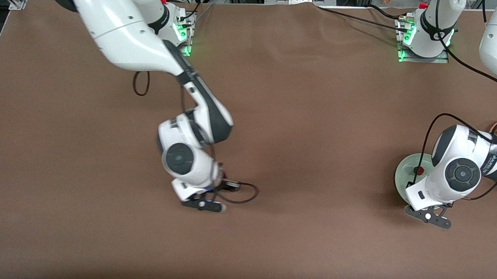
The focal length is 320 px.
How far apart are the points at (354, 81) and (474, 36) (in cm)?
54.2
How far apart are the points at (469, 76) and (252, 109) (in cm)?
84.2
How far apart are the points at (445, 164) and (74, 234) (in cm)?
112.3
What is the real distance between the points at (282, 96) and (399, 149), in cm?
47.1
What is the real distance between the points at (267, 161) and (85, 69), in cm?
81.3
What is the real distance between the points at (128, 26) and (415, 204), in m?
0.76
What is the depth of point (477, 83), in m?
1.22
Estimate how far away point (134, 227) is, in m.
1.04
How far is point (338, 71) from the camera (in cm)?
123.2
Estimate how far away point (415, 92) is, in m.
1.20
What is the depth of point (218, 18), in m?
1.31
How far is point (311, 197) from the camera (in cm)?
107.0
